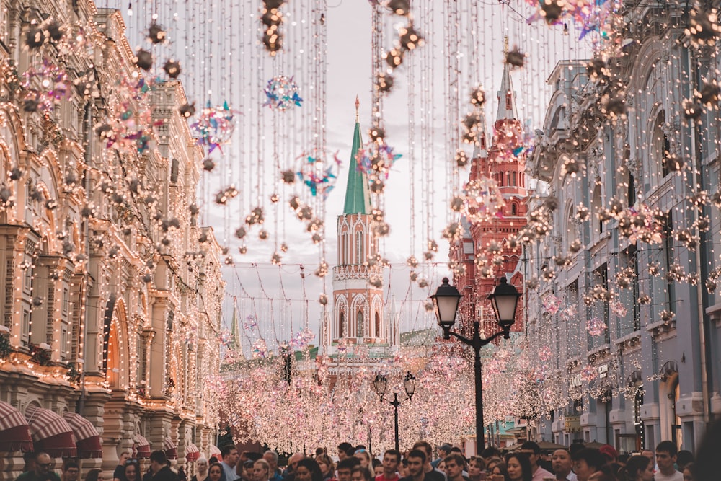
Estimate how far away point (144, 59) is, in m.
10.37
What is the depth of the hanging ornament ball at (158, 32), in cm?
1031.2
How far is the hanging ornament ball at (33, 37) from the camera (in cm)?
1170.3
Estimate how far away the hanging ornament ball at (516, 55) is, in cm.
982.8
